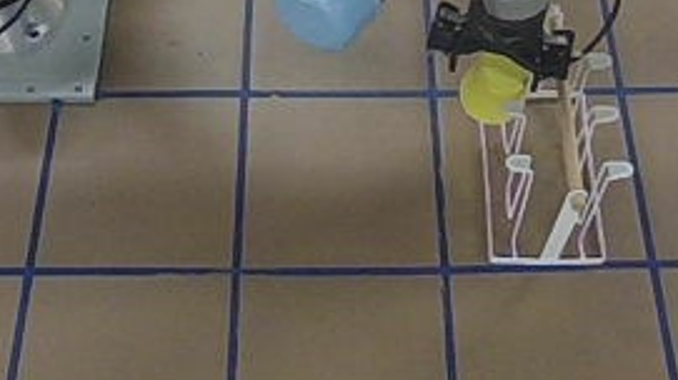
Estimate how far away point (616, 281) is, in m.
1.053
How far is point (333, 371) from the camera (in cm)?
100.4
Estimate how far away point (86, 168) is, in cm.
112.8
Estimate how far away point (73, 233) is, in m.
1.087
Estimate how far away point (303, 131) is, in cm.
115.1
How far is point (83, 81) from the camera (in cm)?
118.3
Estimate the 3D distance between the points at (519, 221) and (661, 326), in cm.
19.5
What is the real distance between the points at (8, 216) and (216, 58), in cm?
32.3
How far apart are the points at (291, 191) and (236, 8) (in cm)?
28.7
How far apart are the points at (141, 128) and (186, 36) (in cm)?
14.9
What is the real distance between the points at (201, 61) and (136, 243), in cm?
26.2
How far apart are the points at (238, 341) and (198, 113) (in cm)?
30.2
